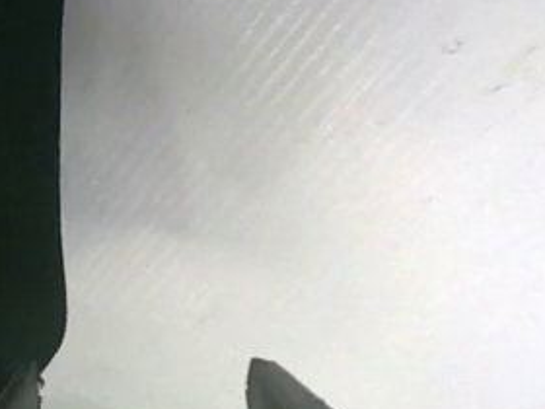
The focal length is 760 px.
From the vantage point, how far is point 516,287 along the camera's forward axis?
9.04 inches

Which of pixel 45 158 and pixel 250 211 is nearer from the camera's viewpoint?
pixel 45 158

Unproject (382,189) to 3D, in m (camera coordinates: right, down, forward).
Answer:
(0.026, -0.003, 0.190)

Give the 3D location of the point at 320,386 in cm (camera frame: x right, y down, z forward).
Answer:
(1.4, 5.5, 22.9)

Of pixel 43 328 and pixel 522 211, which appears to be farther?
pixel 522 211

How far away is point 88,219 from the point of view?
0.544 feet

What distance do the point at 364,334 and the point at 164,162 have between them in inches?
3.47

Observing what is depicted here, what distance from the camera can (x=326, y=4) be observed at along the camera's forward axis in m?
0.156

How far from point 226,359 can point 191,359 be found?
0.034ft

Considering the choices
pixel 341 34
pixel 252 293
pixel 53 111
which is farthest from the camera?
pixel 252 293

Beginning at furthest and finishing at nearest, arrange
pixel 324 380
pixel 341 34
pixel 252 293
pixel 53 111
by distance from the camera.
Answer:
1. pixel 324 380
2. pixel 252 293
3. pixel 341 34
4. pixel 53 111

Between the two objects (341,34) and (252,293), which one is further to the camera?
(252,293)

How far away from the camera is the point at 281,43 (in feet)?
0.517

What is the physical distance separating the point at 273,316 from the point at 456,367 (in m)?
0.073

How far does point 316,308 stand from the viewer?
0.680 ft

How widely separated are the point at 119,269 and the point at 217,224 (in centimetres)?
2.5

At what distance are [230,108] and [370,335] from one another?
3.59 inches

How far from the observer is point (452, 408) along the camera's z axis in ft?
0.850

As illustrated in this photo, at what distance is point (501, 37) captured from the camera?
0.175m

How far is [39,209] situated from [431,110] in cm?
9.0

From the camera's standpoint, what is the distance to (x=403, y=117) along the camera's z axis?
0.179 metres

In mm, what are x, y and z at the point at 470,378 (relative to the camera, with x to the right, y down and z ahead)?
(63, 56, 252)

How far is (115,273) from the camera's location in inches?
6.98
